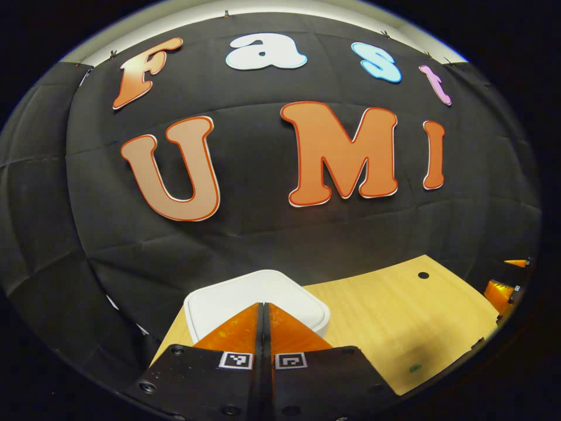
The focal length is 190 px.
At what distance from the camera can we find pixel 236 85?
386mm

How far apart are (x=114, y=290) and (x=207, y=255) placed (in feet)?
1.642

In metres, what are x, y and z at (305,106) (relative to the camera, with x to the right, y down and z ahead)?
(0.070, -0.301, 0.410)

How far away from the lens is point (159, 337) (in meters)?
0.630

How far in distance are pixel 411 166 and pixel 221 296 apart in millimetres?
706

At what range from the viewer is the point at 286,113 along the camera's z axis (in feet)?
1.357

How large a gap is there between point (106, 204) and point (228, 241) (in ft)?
1.488

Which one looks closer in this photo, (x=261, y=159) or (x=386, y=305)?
(x=261, y=159)

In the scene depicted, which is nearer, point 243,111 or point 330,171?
point 243,111

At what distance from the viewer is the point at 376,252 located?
2.178ft

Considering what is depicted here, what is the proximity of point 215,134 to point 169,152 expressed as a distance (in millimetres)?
140

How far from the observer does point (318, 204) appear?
52.6 cm

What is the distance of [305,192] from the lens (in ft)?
1.658

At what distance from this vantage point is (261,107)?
411 millimetres

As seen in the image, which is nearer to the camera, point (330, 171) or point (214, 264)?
point (330, 171)

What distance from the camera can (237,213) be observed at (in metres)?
0.517

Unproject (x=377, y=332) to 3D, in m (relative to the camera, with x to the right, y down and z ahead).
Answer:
(0.320, 0.425, 0.405)

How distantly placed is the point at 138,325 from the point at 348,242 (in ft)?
3.542

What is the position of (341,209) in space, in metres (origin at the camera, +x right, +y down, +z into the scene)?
(0.187, -0.004, 0.551)

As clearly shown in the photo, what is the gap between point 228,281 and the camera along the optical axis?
0.373 m

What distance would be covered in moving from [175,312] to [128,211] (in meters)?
0.584
